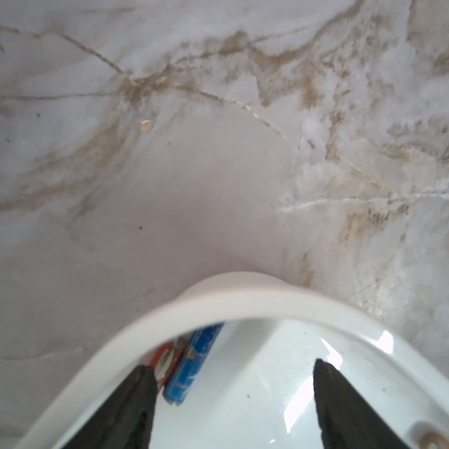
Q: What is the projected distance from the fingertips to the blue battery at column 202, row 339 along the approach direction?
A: Around 1.8 centimetres to go.
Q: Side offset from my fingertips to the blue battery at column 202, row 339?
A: Something like 1.4 centimetres left.
